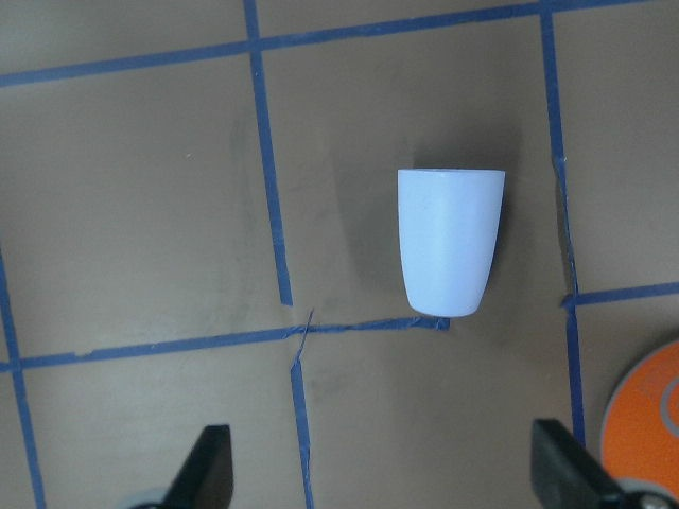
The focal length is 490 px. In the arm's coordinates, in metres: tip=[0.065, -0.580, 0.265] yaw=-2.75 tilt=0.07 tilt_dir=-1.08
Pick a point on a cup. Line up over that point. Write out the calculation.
Cup: pixel (449, 207)
Where the gripper would land: (361, 314)
Error right in the image ~ 0.061 m
Error up in the image ~ 0.085 m
Image right, in the arm's axes = (cos(yaw), sin(yaw)) = (cos(-2.75), sin(-2.75)) = (-0.924, -0.382)
Image up, in the arm's axes = (-sin(yaw), cos(yaw)) = (0.382, -0.924)
Move = error right * image right + error up * image up = 0.061 * (-0.924, -0.382) + 0.085 * (0.382, -0.924) = (-0.024, -0.102) m
New position = tip + move = (0.065, -0.580) + (-0.024, -0.102) = (0.041, -0.682) m
Distance to move = sqrt((-0.024)**2 + (-0.102)**2) = 0.105 m
Lined up before moving (within 0.02 m)? 0.105 >= 0.02, so no
